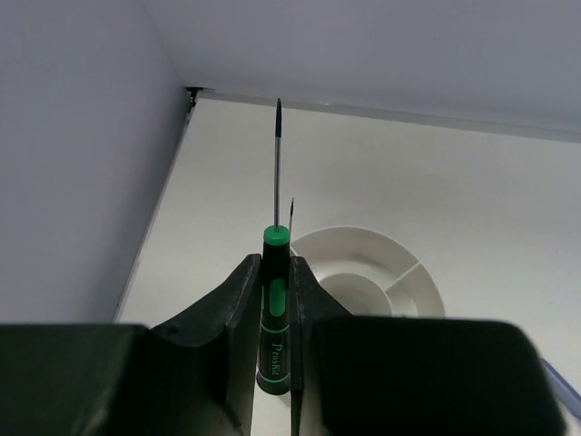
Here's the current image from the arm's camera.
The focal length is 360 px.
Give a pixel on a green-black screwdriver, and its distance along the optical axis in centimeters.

(275, 313), 14.6 centimetres

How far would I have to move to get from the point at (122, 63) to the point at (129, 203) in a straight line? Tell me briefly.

Around 15.5 centimetres, point to point.

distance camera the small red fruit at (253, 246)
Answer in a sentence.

The camera can't see the small red fruit from here.

